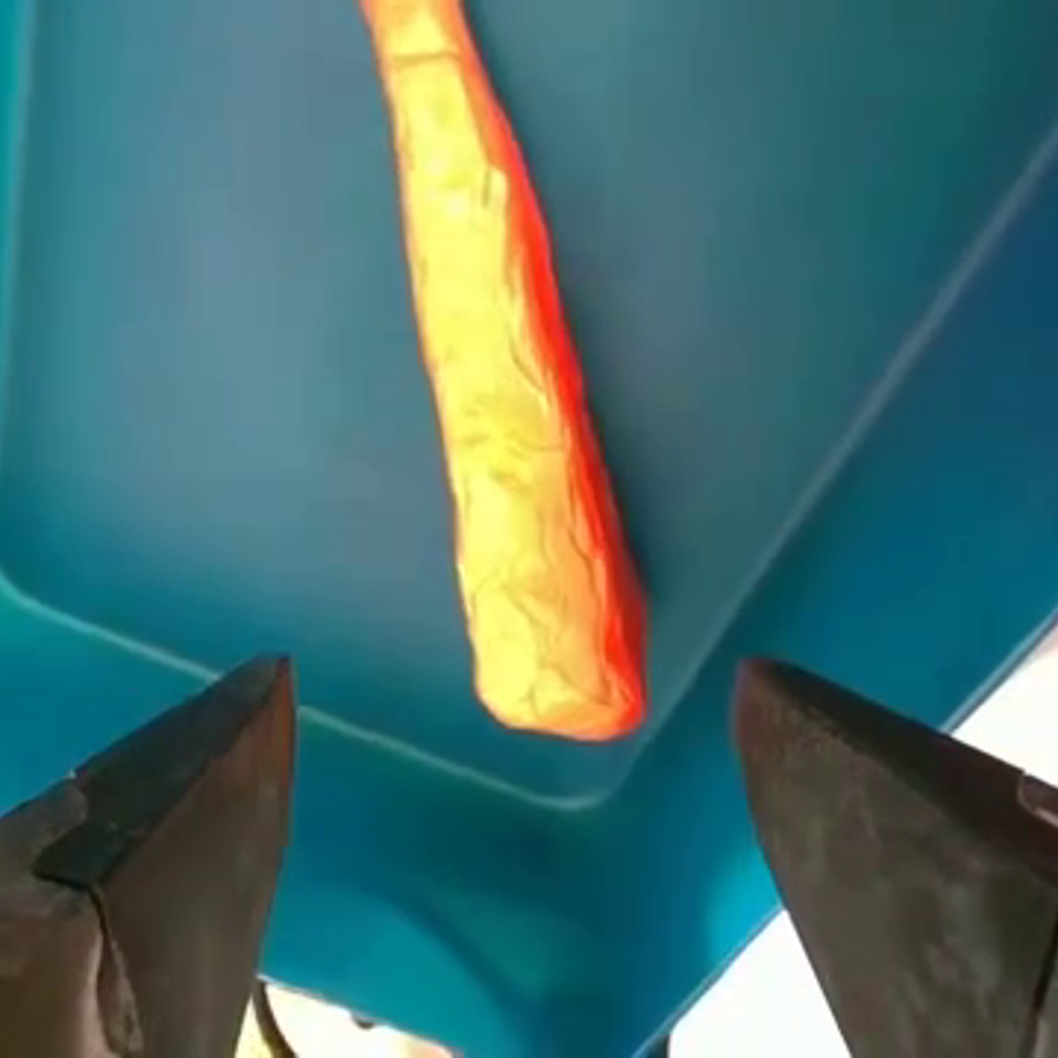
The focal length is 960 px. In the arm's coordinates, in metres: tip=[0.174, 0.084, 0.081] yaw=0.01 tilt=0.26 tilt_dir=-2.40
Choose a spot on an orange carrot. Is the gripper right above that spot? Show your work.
Orange carrot: at (545, 562)
Where the gripper would land: (560, 462)
Gap right in the image ≈ -0.001 m
Gap up in the image ≈ -0.018 m
Image right, in the arm's axes = (cos(yaw), sin(yaw)) = (cos(0.01), sin(0.01)) = (1.000, 0.010)
Image up, in the arm's axes = (-sin(yaw), cos(yaw)) = (-0.010, 1.000)
Move = gap right × image right + gap up × image up = -0.001 × (1.000, 0.010) + (-0.018) × (-0.010, 1.000) = (-0.001, -0.018) m
New position = tip + move = (0.174, 0.084) + (-0.001, -0.018) = (0.173, 0.066) m
Length of the move = √((-0.001)² + (-0.018)²) = 0.018 m
Lined up (within 0.02 m)? 0.018 < 0.02, so yes
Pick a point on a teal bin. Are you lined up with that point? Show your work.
Teal bin: at (956, 224)
Where the gripper would land: (560, 462)
Gap right in the image ≈ 0.062 m
Gap up in the image ≈ 0.037 m
Image right, in the arm's axes = (cos(yaw), sin(yaw)) = (cos(0.01), sin(0.01)) = (1.000, 0.010)
Image up, in the arm's axes = (-sin(yaw), cos(yaw)) = (-0.010, 1.000)
Move = gap right × image right + gap up × image up = 0.062 × (1.000, 0.010) + 0.037 × (-0.010, 1.000) = (0.062, 0.038) m
New position = tip + move = (0.174, 0.084) + (0.062, 0.038) = (0.236, 0.122) m
Length of the move = √(0.062² + 0.038²) = 0.073 m
Lined up (within 0.02 m)? 0.073 ≥ 0.02, so no
